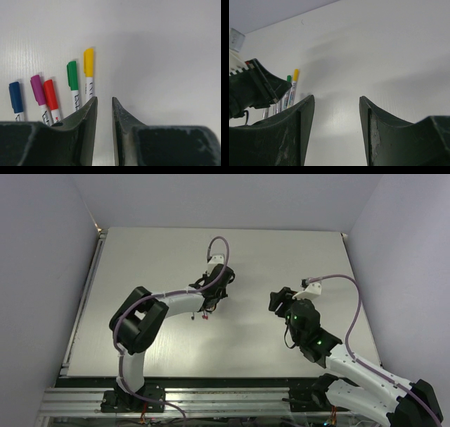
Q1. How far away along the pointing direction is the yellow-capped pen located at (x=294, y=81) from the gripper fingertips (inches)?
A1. 7.3 inches.

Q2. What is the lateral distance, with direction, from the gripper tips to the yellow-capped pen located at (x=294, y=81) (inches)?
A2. Left 5.7 inches.

